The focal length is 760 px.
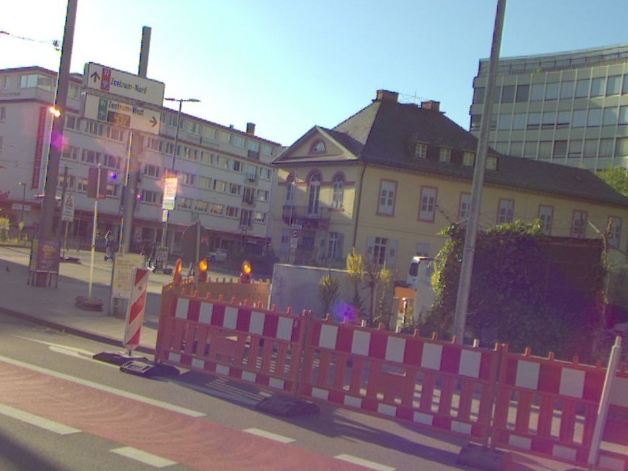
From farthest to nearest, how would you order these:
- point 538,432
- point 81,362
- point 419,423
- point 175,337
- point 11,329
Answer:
point 11,329
point 175,337
point 81,362
point 538,432
point 419,423

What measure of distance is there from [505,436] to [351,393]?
2787mm

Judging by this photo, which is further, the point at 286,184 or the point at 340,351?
the point at 286,184

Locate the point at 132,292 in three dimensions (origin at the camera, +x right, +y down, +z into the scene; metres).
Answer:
(-2.40, 0.73, 9.79)

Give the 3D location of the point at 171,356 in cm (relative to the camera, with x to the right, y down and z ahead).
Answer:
(-186, 152, 969)

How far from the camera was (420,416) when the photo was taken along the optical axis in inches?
316

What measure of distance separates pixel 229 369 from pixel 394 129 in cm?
5352

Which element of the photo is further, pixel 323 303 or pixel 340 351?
pixel 323 303

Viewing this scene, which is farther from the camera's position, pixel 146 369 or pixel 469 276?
pixel 469 276

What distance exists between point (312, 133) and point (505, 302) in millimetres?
47651

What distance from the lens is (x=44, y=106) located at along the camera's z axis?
6987 cm

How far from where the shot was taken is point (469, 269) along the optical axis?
11.2 metres

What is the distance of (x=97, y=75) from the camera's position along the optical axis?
14.2 m

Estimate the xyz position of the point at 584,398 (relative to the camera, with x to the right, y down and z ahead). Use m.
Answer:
(2.50, 1.47, 7.39)

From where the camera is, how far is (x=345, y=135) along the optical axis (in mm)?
61289

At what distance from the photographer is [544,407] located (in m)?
10.8

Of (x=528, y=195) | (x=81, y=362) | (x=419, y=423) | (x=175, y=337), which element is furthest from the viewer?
(x=528, y=195)

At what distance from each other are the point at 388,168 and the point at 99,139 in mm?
33883

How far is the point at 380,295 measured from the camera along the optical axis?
16.1m

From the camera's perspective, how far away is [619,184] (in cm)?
6979

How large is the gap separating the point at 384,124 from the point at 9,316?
49.9 m

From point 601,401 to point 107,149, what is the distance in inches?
2933

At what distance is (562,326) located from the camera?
516 inches
